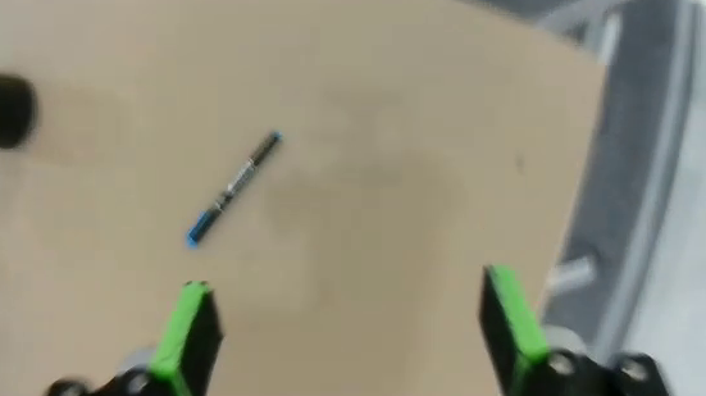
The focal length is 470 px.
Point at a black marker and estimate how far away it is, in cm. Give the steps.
Position in the image: (208, 218)
Opposite edges: (188, 243), (277, 132)
Apparent span = √((277 − 188)² + (243 − 132)²) = 142 px
Real span ≈ 13.2 cm
Depth = focal length × real span ÷ apparent span = 470 × 13.2 ÷ 142 = 43.7 cm
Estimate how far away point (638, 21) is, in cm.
137.9
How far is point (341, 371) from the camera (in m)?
0.436
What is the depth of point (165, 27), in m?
0.409
